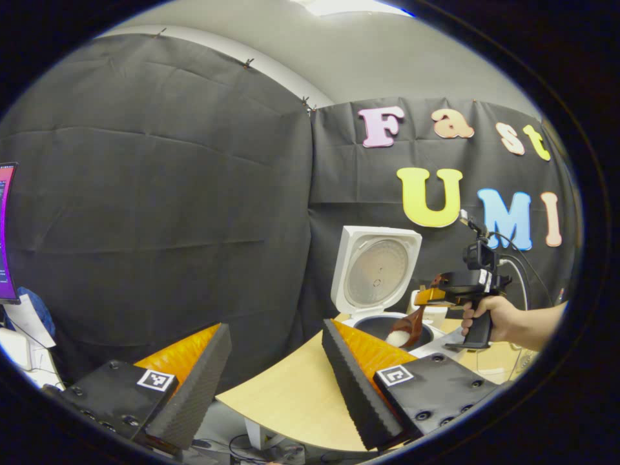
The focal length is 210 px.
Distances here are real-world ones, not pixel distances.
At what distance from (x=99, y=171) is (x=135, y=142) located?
16.1 cm

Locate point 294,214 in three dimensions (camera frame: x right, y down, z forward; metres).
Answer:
(-0.085, -0.114, 1.122)

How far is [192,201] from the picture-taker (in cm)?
61.8

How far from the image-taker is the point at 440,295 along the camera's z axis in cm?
31.8

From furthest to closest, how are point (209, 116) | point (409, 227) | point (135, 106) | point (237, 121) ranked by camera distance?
point (409, 227)
point (237, 121)
point (209, 116)
point (135, 106)

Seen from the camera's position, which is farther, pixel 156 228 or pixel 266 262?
pixel 266 262

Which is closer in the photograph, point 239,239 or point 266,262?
point 239,239

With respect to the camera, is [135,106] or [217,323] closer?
[135,106]

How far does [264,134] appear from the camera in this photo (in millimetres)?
919

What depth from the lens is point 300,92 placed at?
205.9cm

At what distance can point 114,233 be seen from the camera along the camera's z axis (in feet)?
1.27

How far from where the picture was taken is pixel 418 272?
891 mm

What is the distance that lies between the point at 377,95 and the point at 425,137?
7.845ft

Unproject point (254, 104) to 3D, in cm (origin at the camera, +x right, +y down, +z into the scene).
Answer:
(-24.8, -75.3, 84.5)

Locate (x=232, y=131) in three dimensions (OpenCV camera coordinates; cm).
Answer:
(-31.3, -50.2, 74.4)

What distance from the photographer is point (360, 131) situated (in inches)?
44.14

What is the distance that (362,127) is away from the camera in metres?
1.11

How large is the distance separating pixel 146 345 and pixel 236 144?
0.98 meters

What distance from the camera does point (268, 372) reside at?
424mm

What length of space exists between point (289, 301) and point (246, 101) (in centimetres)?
123.9

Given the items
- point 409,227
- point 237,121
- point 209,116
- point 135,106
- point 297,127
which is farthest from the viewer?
point 297,127

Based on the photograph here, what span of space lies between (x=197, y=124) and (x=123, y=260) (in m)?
0.61

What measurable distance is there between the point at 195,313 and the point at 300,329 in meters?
0.76
